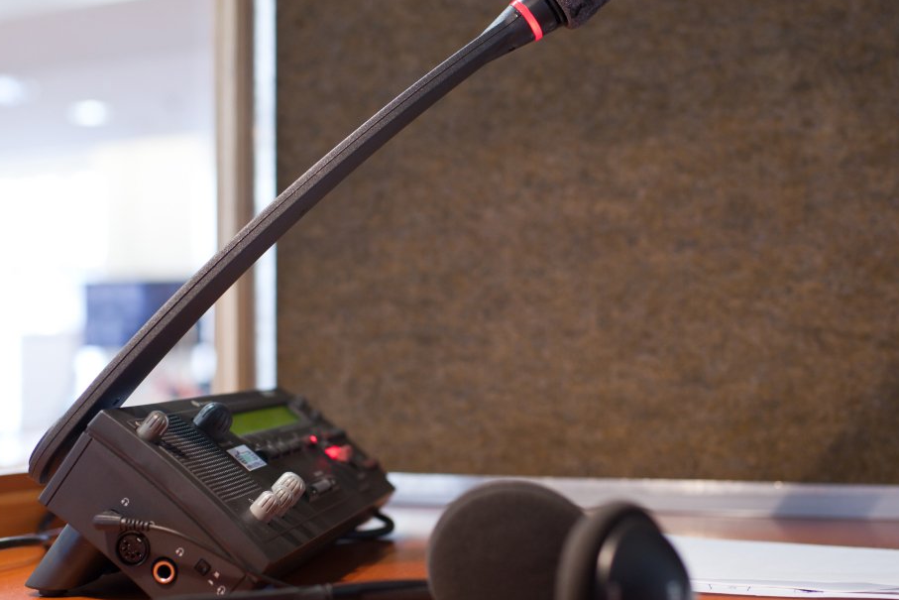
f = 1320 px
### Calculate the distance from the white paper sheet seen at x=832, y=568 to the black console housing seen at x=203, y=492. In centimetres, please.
My estimate is 34.9 centimetres.

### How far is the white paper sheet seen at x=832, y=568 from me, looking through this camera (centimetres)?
Looks like 73.4 centimetres.

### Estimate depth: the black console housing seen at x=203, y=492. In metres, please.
The depth is 0.664 metres.

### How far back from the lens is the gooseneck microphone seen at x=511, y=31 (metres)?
About 0.731 metres from the camera.

